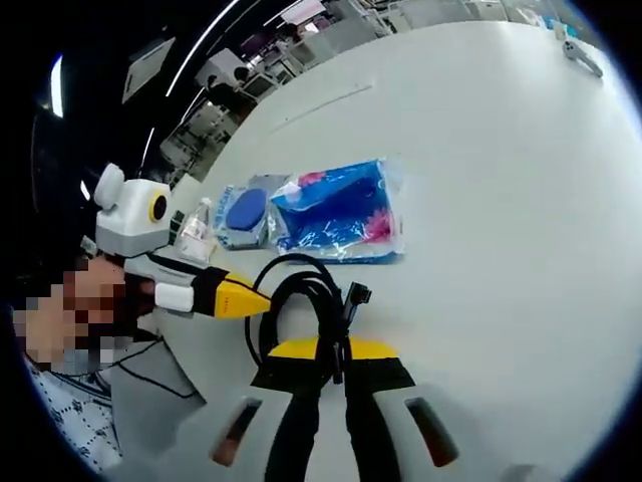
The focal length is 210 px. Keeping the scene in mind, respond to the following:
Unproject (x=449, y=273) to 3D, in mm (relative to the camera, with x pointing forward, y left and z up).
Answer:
(128, -81, -19)

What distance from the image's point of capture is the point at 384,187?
0.493ft

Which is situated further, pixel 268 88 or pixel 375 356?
pixel 268 88

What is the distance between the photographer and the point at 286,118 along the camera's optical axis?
46.7cm

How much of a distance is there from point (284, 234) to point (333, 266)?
70mm

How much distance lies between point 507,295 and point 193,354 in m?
0.412

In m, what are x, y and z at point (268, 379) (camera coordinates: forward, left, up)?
(0.063, 0.023, -0.049)

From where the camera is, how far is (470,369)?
92 millimetres

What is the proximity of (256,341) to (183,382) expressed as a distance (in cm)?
26.7

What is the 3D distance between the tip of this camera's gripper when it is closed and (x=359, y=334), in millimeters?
23

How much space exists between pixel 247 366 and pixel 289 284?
0.369 ft

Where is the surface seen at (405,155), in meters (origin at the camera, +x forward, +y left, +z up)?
(0.195, -0.077, 0.093)

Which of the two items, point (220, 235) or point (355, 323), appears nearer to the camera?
point (355, 323)

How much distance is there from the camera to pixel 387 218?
16.6 centimetres

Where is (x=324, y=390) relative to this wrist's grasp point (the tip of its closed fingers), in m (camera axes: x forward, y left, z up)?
(0.010, 0.016, -0.058)

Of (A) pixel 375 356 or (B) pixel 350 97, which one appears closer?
(A) pixel 375 356

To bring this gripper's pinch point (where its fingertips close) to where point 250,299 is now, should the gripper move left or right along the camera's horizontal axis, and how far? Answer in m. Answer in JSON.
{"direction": "left", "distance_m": 0.075}

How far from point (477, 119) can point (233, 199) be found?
41.0 cm

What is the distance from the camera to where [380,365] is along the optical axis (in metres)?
0.075

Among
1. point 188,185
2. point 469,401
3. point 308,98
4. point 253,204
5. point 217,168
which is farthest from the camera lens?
point 188,185

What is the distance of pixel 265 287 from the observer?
0.735 ft

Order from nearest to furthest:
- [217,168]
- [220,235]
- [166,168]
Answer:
[220,235], [217,168], [166,168]

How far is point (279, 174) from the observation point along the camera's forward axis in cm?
32.7

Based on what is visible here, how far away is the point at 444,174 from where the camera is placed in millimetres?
160

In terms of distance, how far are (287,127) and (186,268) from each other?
1.308ft

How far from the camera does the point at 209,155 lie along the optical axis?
4123 mm

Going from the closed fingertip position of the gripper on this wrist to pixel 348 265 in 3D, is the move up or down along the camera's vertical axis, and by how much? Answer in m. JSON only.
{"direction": "up", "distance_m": 0.038}
